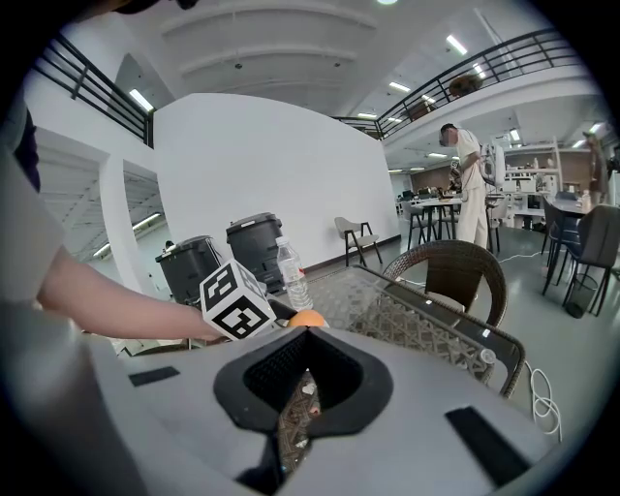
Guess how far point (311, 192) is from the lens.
2.09 metres
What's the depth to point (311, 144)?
1.94 metres
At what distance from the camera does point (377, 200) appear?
2.44 metres
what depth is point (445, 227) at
2.06 metres
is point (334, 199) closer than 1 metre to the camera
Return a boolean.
false
